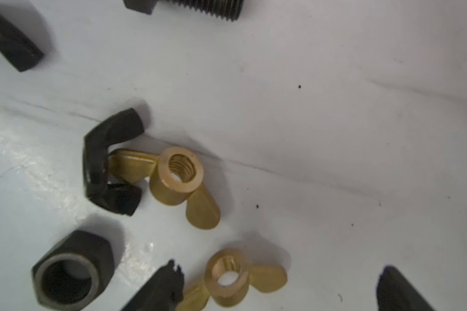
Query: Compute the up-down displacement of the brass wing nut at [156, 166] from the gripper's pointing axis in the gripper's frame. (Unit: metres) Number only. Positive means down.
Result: -0.022
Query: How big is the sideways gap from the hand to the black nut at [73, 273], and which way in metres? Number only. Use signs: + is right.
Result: -0.079
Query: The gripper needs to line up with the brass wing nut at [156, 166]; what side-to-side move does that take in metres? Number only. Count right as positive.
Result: -0.042
